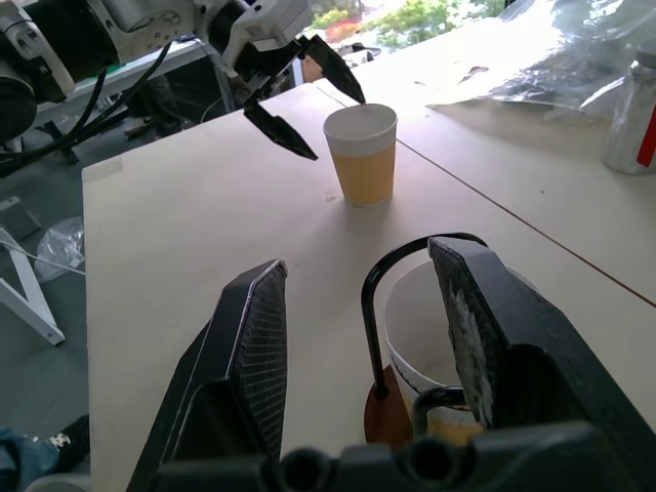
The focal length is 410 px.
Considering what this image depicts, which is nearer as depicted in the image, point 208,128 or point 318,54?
point 318,54

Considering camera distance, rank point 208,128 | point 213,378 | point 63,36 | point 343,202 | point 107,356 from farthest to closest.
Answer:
point 208,128 → point 343,202 → point 107,356 → point 63,36 → point 213,378

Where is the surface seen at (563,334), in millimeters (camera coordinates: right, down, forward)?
(38, 14, 64)

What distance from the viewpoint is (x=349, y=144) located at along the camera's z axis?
0.389 meters

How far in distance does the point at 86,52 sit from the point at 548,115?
0.503 meters

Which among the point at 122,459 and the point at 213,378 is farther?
the point at 122,459

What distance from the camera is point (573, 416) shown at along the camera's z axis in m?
0.061

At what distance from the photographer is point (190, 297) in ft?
1.285

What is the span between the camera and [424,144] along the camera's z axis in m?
0.512

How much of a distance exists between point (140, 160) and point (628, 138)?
643mm

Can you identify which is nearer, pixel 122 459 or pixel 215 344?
pixel 215 344

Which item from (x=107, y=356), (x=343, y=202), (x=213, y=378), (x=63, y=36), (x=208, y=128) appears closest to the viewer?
(x=213, y=378)

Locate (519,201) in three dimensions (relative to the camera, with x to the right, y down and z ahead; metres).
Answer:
(0.196, -0.044, 0.402)

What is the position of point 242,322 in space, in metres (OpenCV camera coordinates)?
(-0.014, 0.014, 0.072)

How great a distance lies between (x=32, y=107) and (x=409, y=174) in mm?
357

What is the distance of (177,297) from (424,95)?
1.503ft

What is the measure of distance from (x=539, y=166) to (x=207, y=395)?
1.546 feet

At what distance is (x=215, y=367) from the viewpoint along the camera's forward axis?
64mm

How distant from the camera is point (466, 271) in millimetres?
74

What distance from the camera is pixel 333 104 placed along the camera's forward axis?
66.2 centimetres

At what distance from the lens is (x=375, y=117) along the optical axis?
41.3 centimetres

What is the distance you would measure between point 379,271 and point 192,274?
0.273 m

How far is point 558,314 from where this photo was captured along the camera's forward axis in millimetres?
65
